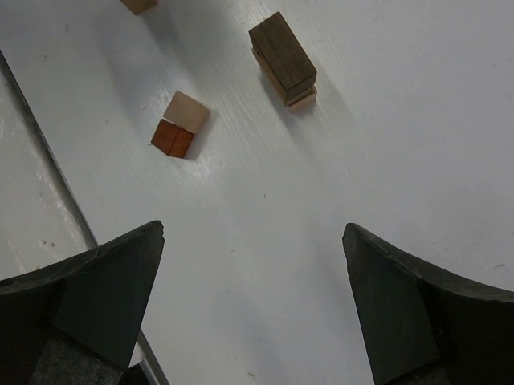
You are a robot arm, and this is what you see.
If a gripper meant to grasp the rightmost of the tan block seen at (x=185, y=111) or the dark brown block seen at (x=274, y=40) in the image slipped onto the other one, which did it end up grasping? -> The tan block.
If the aim is to nudge the tan block seen at (x=185, y=111) so it ends up further from the dark brown block seen at (x=274, y=40), should the gripper contact the tan block seen at (x=185, y=111) on its left or right side from the camera's perspective? -> Right.
In a NumPy image array indexed as img[row, col] with row 0 at the top, is the row index of the dark brown block seen at (x=274, y=40) larger than that of the tan block seen at (x=185, y=111)? -> No.
